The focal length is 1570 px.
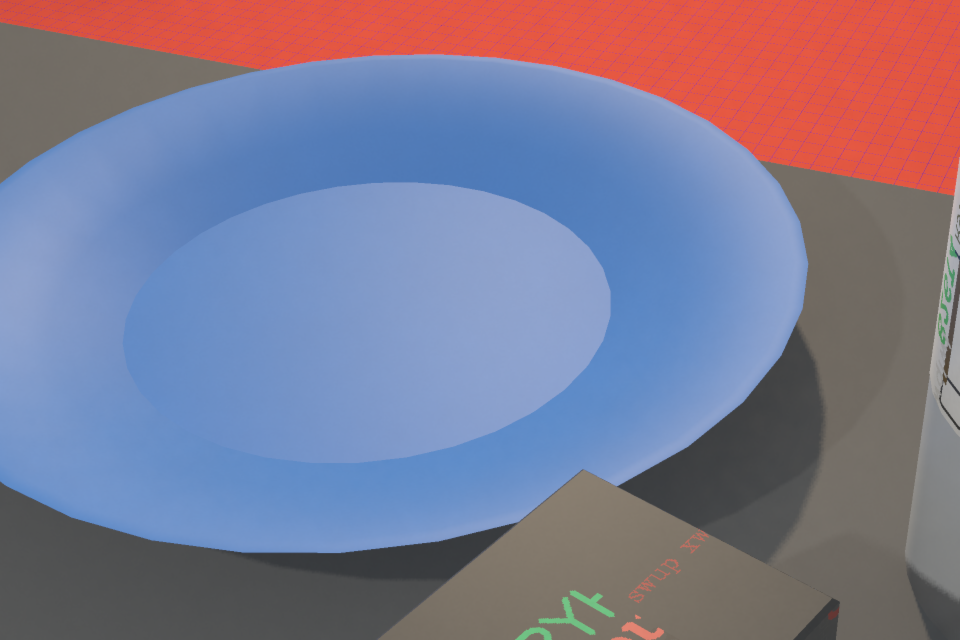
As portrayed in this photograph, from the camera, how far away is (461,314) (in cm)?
33.8

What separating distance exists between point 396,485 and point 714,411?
0.193 feet

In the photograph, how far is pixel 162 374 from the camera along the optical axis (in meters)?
0.326

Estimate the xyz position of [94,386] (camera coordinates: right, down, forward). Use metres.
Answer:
(-0.078, 0.013, 0.317)

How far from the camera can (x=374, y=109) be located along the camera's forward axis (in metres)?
0.398

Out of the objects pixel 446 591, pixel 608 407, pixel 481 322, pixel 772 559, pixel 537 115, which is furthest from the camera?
pixel 537 115

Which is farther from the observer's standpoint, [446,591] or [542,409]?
[542,409]

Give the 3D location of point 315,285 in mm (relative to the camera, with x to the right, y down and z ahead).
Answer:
(-37, -8, 350)

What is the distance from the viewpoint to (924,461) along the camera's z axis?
257mm

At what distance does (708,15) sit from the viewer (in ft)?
7.950

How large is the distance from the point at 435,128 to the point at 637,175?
2.23 inches

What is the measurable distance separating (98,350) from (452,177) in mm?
100

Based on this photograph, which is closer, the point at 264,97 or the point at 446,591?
the point at 446,591

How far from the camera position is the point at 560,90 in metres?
0.392

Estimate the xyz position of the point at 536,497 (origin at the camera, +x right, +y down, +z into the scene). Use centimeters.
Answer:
(1.0, 3.0, 26.7)

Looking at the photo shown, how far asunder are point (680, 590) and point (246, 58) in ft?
7.362

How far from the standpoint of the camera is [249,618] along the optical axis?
273 mm

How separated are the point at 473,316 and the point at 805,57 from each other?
2.044 meters

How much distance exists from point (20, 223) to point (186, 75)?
108 mm

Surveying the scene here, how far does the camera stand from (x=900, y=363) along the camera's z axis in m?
0.322

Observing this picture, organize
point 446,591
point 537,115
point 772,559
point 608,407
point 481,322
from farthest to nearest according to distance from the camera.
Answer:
point 537,115 > point 481,322 > point 608,407 > point 772,559 > point 446,591

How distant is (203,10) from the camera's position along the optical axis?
8.336 feet

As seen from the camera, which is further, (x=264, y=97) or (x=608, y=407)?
(x=264, y=97)
